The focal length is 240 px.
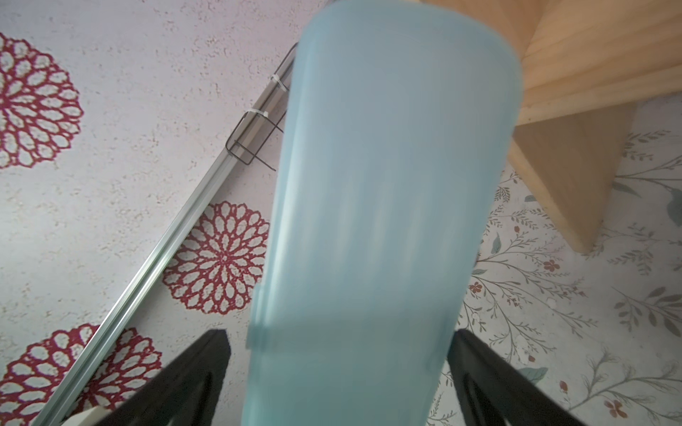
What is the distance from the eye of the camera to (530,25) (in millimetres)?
186

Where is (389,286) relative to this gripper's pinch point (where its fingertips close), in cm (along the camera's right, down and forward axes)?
(1.8, -2.4, -0.6)

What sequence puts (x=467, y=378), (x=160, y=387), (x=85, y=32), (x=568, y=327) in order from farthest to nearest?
(x=85, y=32), (x=568, y=327), (x=467, y=378), (x=160, y=387)

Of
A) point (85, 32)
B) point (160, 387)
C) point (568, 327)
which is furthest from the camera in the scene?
point (85, 32)

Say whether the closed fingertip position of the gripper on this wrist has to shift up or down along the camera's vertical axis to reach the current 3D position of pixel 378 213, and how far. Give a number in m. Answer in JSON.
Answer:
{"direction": "up", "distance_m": 0.049}

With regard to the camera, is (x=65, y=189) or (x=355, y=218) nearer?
(x=355, y=218)

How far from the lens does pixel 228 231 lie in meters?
0.467

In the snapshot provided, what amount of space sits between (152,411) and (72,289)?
1.616 ft

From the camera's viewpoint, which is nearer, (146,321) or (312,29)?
(312,29)

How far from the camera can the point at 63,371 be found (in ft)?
1.243

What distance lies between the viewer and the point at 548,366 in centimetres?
24.4

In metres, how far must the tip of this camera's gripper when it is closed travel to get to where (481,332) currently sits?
0.297

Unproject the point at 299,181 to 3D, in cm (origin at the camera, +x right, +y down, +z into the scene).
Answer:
(-1.3, -0.9, 8.0)

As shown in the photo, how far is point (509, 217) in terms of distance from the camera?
14.03 inches

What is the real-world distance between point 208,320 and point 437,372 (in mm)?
492

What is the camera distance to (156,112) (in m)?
0.402

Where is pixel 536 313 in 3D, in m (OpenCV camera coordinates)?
(0.228, 0.112, 0.273)

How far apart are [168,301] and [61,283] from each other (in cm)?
14.6

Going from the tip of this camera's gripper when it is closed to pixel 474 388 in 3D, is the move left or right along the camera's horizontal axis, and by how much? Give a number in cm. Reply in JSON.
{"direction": "right", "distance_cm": 4.9}

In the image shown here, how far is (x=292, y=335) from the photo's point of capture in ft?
0.297

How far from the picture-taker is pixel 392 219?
0.276 feet

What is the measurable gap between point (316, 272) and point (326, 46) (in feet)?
0.227

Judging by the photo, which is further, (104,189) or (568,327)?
(104,189)

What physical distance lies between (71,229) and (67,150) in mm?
113

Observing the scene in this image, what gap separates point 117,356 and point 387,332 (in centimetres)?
54.2

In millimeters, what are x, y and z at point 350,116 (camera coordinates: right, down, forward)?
(4, -28, 77)

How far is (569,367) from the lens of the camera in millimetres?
233
